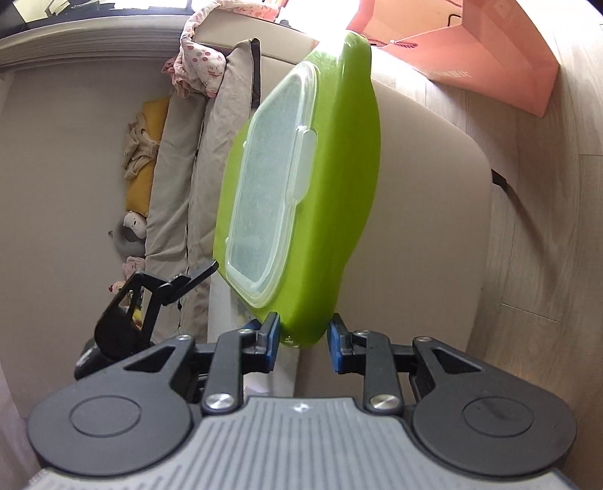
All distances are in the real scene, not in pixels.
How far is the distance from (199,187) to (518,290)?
1121mm

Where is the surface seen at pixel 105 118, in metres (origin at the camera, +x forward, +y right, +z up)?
(1.461, -1.407, 0.983)

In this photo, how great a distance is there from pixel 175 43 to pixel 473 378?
1976 mm

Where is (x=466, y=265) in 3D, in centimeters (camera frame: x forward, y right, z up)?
(29.7, 19.8, -1.1)

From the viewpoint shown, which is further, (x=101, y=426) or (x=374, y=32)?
(x=374, y=32)

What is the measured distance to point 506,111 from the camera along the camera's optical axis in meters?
0.382

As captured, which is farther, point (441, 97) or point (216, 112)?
point (216, 112)

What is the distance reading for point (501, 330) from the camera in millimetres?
399

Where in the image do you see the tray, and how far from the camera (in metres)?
(339,188), 0.123 metres

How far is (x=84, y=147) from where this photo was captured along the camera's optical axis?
143.3cm

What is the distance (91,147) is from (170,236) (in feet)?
3.129

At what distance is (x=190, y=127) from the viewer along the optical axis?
59.27 inches

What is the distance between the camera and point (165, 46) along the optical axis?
1.243m

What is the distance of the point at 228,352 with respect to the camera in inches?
3.16

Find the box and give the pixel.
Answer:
(267, 196)

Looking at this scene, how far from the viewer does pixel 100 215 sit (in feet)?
5.157

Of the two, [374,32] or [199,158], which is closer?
[374,32]

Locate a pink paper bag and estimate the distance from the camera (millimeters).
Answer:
[482, 52], 237 millimeters

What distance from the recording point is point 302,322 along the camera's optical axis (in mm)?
129

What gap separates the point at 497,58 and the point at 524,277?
0.350m
